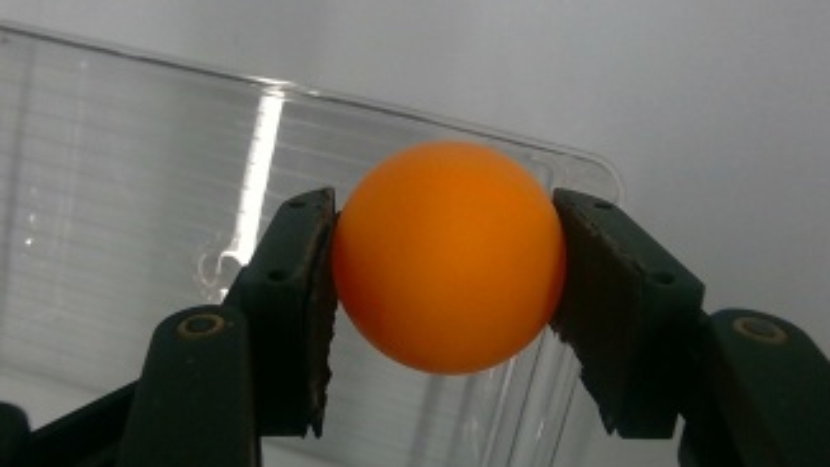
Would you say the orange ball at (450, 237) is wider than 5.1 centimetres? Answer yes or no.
no

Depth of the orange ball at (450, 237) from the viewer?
approx. 3.1 inches

